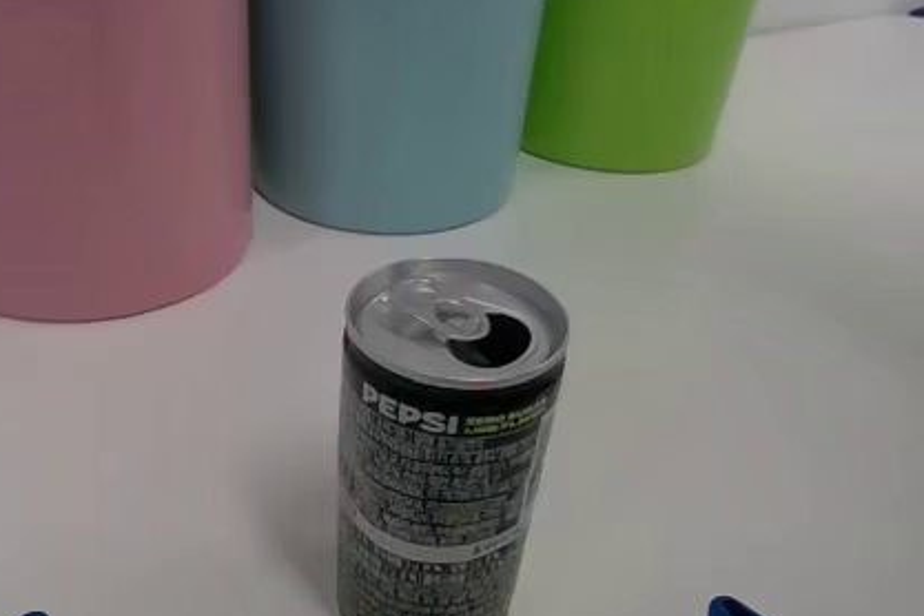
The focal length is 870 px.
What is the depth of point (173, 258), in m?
0.370
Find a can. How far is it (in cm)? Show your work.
Location: (444, 490)
Edges: (338, 455), (542, 471)
Size in the image = sqrt((542 - 338)**2 + (471 - 455)**2) = 205 px
Real size ~ 5.0 cm
Depth = focal length * real size / size in the image = 870 * 5.0 / 205 = 21.2 cm
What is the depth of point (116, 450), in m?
0.309
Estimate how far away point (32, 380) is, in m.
0.338
